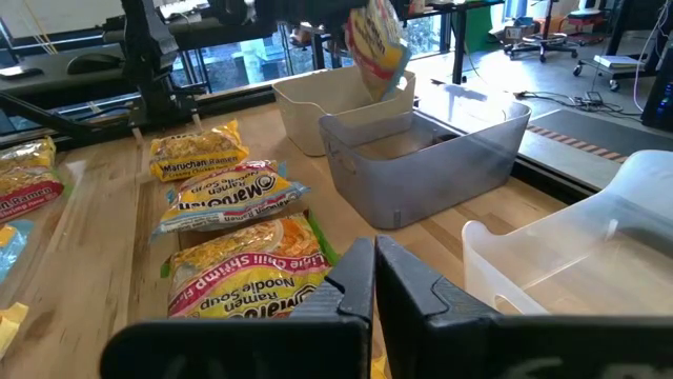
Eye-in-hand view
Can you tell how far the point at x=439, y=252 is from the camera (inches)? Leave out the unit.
11.9

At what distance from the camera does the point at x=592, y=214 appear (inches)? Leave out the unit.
10.9

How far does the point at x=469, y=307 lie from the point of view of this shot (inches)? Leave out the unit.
2.4

